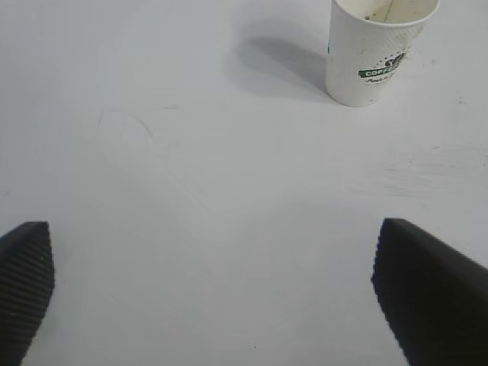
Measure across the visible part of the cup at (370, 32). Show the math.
Actual size ≈ 7.6 cm
Opposite edges: (331, 8), (406, 55)
Apparent size = √((406 - 331)² + (55 - 8)²) = 89 px
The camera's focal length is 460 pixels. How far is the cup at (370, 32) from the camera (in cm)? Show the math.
Distance = focal length × actual size / apparent size = 460 × 7.6 / 89 = 39.3 cm
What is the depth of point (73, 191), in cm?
41.5
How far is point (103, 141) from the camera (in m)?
0.45
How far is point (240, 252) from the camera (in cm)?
37.8
